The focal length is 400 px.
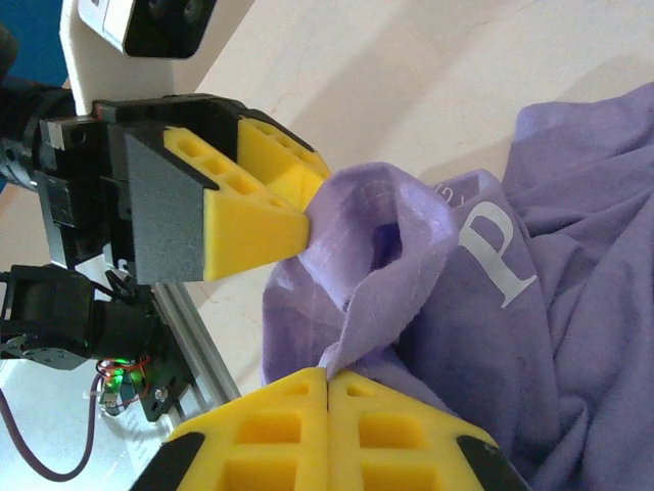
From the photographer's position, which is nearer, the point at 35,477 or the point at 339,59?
the point at 339,59

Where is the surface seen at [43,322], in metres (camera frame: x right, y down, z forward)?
(-0.246, 0.067, 0.348)

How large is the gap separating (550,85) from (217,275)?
26.3 centimetres

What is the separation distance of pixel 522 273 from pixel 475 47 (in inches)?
8.45

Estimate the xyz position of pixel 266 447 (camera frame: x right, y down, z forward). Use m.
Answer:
(-0.009, 0.031, 0.061)

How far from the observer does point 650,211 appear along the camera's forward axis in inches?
7.33

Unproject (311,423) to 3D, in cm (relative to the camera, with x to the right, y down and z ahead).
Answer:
(-0.2, 3.0, 6.7)

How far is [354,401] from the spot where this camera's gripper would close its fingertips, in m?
0.020

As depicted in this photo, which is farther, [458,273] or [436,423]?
[458,273]

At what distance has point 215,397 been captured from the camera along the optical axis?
375 millimetres

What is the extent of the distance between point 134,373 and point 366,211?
405mm

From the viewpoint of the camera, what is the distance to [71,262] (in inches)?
6.32

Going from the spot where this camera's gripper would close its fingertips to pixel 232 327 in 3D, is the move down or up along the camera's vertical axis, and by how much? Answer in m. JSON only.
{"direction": "down", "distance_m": 0.046}

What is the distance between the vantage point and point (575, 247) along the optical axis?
7.94 inches

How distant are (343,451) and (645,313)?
0.173 metres

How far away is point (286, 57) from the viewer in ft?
1.550

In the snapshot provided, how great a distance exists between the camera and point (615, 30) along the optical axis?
258 mm

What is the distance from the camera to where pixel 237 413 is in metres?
0.070

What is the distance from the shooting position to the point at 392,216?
5.56 inches

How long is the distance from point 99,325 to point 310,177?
12.80 inches

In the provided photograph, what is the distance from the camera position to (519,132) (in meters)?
0.260

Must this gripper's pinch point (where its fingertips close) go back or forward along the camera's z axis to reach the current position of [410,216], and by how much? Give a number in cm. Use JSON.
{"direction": "forward", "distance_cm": 3.6}

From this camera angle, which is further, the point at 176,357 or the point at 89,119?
the point at 176,357

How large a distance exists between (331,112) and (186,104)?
24.0cm

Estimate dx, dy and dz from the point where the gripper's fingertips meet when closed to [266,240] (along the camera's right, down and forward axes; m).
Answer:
(-0.022, -0.035, 0.048)

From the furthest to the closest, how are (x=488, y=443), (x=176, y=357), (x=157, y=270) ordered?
1. (x=176, y=357)
2. (x=157, y=270)
3. (x=488, y=443)

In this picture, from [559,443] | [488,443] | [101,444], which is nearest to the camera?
[488,443]
